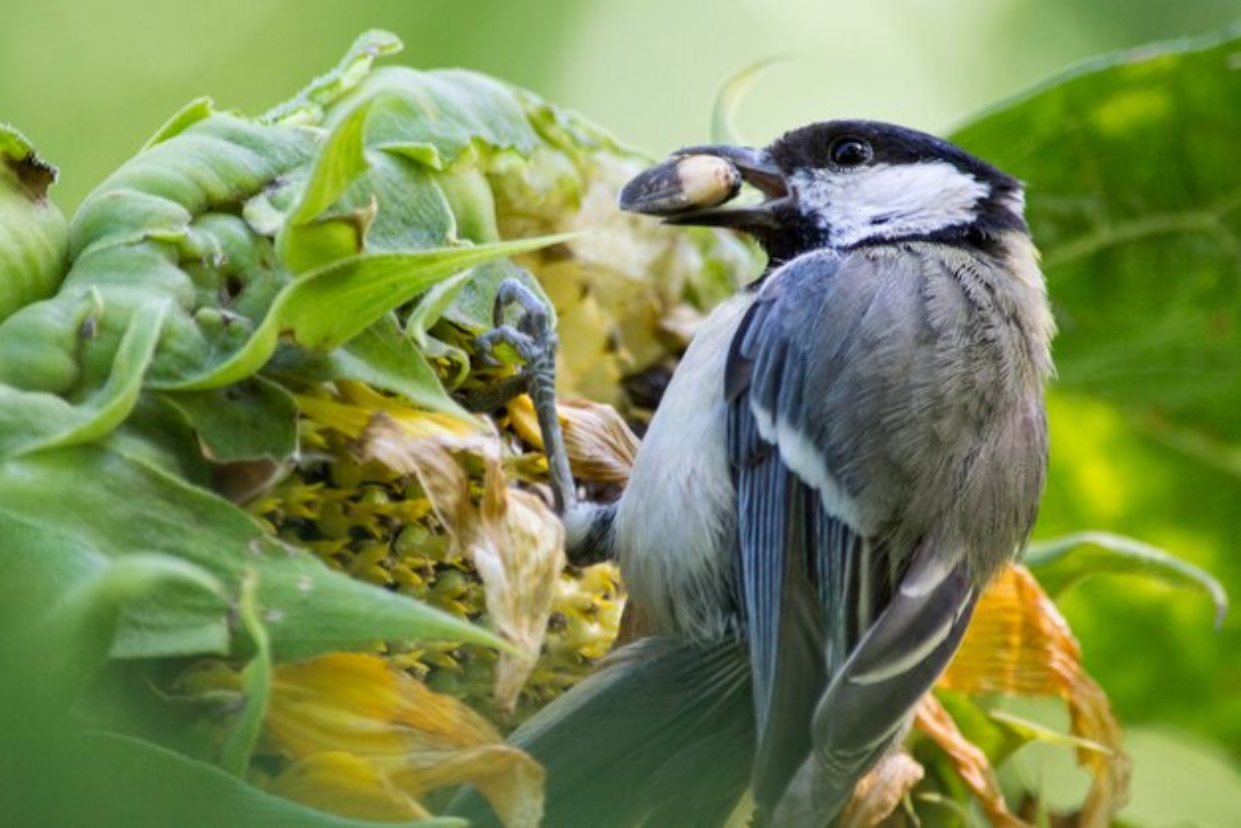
breadth of the wilted yellow petal located at x=488, y=537 ... 0.01m
